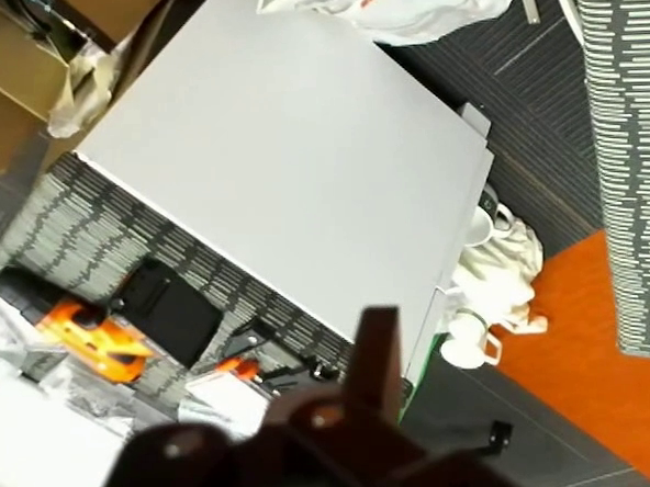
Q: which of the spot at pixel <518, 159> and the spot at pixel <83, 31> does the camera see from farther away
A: the spot at pixel <518, 159>
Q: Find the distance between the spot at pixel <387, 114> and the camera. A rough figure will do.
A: 112cm
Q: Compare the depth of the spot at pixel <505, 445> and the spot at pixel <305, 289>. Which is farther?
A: the spot at pixel <505, 445>
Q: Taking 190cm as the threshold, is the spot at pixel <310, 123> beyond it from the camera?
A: no
